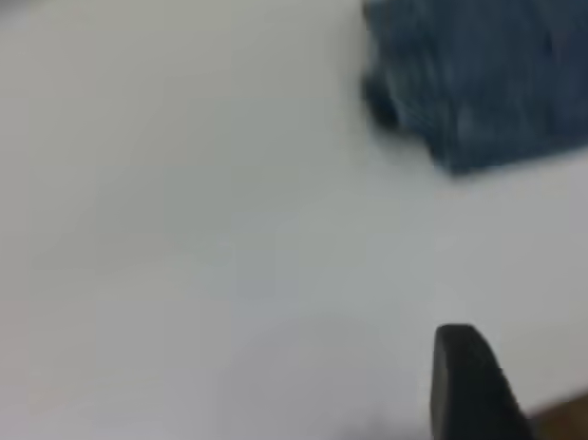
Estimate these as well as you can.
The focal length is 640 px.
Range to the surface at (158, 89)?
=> about 17.9 in
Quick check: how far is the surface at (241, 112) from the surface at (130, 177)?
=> about 3.6 in
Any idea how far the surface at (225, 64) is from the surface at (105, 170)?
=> about 4.5 in
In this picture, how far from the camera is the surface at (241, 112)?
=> about 18.2 in
